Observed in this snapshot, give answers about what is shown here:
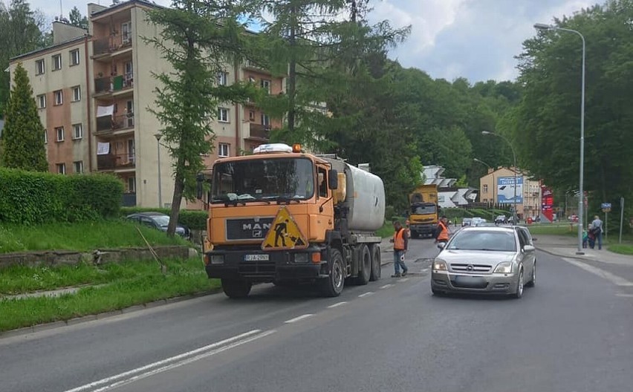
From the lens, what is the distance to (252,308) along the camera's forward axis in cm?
1185

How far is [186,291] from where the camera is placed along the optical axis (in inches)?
550

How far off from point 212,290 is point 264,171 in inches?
152

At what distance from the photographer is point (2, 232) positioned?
583 inches

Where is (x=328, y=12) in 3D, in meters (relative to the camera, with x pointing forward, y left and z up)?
(23.92, -0.49, 7.31)

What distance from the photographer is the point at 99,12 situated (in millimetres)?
40906

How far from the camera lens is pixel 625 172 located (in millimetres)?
43188

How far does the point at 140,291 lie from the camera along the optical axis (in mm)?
13211

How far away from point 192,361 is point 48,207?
11396mm

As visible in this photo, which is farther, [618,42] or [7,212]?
[618,42]

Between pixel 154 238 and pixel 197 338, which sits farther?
pixel 154 238

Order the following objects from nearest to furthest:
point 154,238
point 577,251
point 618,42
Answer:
point 154,238 → point 577,251 → point 618,42

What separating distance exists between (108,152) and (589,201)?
37.0m

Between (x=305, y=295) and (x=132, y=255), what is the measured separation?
239 inches

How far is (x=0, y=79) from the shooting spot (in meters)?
53.7

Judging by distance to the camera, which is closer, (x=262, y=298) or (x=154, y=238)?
(x=262, y=298)

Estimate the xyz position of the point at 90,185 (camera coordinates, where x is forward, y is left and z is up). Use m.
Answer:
(18.17, 6.86, 0.30)

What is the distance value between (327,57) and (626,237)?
96.1ft

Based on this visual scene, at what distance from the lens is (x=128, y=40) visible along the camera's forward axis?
4012 centimetres

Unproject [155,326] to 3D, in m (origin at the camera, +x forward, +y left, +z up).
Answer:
(10.05, 2.70, -2.19)

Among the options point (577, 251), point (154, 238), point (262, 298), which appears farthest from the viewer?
point (577, 251)

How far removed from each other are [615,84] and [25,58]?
42.8 m

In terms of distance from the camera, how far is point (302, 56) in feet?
77.4
